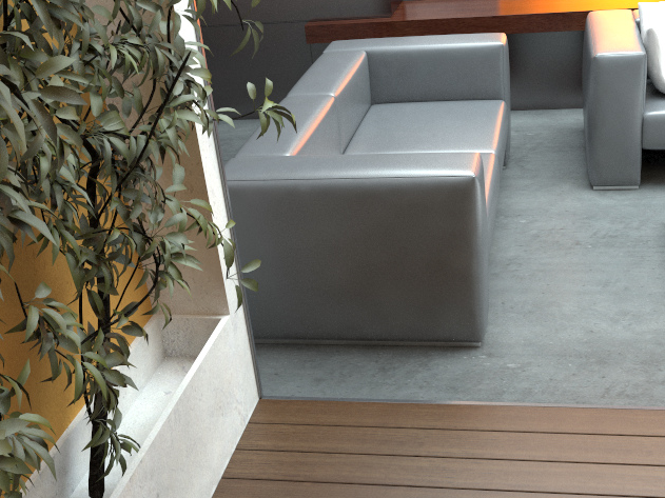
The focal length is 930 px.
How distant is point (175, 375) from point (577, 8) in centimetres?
352

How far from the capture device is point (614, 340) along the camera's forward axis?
10.6 ft

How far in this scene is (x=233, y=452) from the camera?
2884mm

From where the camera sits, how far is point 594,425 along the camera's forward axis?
9.15 ft

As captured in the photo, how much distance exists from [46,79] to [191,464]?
3.71 ft

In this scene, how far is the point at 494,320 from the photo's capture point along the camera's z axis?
3.44 meters

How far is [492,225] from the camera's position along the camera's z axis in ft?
11.5

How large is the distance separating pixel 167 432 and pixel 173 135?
0.80 metres

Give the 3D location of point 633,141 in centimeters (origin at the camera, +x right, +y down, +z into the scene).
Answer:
(139, -50, 427)

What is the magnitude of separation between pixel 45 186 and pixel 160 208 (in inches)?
16.7

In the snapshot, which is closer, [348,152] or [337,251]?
[337,251]

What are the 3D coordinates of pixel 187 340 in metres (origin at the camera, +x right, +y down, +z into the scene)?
(-0.45, 0.29, 2.92)

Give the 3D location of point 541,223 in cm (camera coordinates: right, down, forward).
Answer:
(94, -11, 416)

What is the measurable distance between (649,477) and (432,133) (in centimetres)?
208

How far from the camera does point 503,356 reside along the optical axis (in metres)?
3.22

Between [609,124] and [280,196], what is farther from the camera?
[609,124]

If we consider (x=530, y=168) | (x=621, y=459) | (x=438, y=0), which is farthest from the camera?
(x=438, y=0)

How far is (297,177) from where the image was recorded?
10.3ft

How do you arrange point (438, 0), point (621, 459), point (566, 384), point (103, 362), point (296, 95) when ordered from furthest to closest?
point (438, 0) > point (296, 95) > point (566, 384) > point (621, 459) > point (103, 362)

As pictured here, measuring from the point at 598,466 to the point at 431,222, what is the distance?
95 cm

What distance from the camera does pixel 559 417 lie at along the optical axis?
9.34ft

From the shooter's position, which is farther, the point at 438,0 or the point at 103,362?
the point at 438,0

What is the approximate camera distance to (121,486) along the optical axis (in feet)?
7.12
